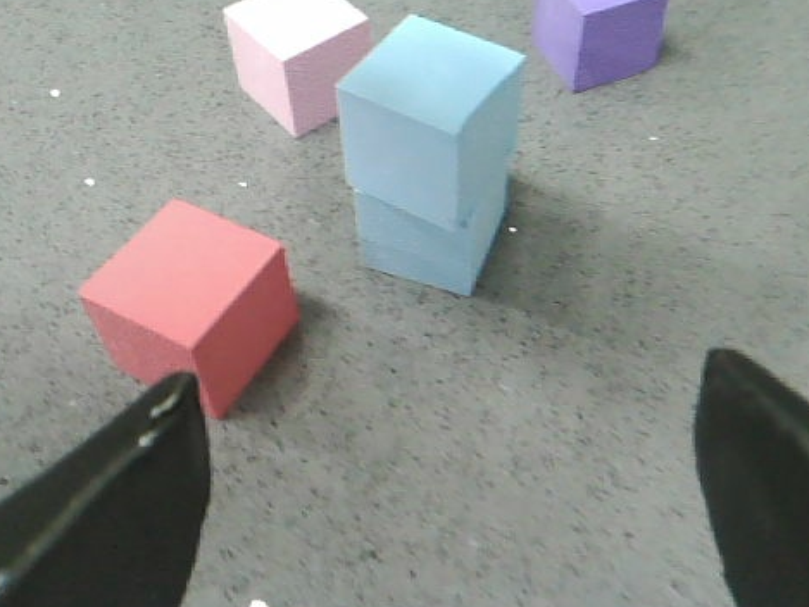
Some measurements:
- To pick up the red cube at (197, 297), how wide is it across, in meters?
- Close to 0.081 m.
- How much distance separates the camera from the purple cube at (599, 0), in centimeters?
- About 49.5 cm.
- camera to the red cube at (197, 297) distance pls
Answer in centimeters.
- Roughly 35.1 cm from the viewpoint.
